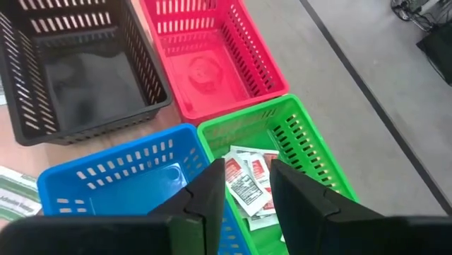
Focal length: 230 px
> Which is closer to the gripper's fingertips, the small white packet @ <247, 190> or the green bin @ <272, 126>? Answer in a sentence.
Weighing the small white packet @ <247, 190> against the green bin @ <272, 126>, the one closer to the hand is the small white packet.
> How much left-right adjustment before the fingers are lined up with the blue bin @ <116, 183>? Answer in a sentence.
Lining my fingers up with the blue bin @ <116, 183> takes a sideways move of 11 cm to the left.
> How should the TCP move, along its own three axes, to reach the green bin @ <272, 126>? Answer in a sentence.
In the end effector's own frame, reaching the green bin @ <272, 126> takes a move of 4 cm to the right, 4 cm down and 15 cm forward.
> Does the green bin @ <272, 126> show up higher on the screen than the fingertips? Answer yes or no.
Yes.
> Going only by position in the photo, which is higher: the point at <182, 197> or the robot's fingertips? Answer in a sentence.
The robot's fingertips are higher in the photo.
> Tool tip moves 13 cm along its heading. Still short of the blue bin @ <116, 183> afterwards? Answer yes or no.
no
